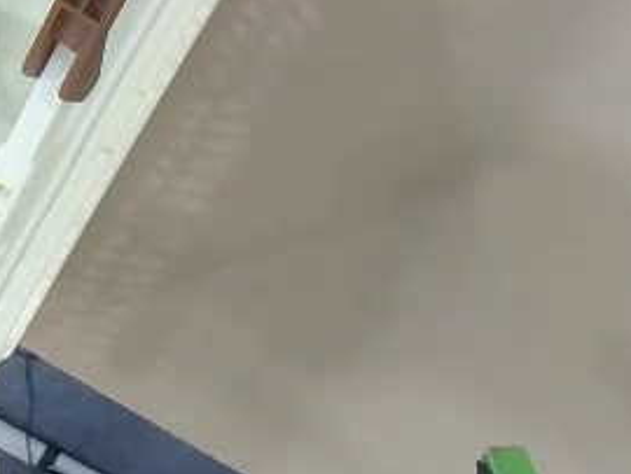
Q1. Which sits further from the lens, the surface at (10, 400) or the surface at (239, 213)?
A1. The surface at (10, 400).

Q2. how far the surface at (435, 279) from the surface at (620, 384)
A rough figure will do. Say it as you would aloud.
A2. Twelve centimetres.

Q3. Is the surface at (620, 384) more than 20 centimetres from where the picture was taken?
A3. Yes.

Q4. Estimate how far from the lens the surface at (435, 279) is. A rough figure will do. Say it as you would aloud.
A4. Forty-two centimetres.

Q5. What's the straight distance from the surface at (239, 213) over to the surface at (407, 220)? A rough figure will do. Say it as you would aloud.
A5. Eight centimetres.

